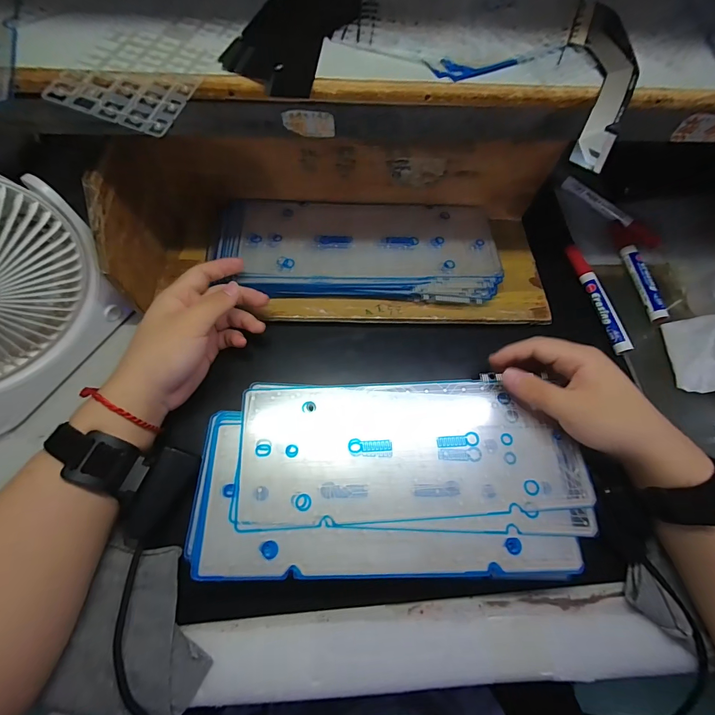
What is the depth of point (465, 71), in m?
0.224
